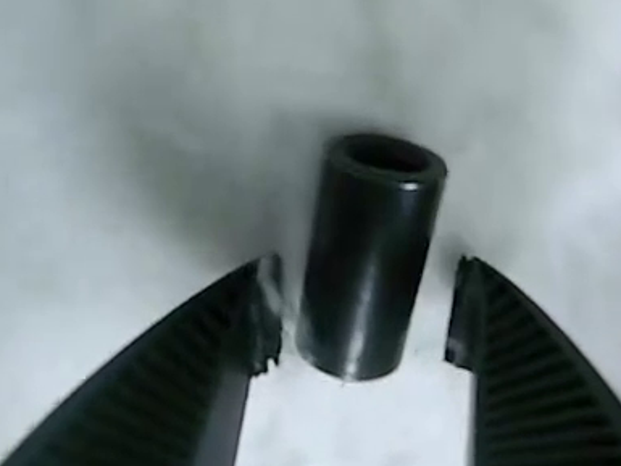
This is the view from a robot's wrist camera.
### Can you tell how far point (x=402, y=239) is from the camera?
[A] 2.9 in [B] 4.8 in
[B] 4.8 in

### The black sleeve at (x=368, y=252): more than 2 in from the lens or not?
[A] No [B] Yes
[B] Yes

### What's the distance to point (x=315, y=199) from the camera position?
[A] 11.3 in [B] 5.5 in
[B] 5.5 in

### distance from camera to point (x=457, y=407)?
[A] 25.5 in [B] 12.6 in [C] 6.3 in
[C] 6.3 in

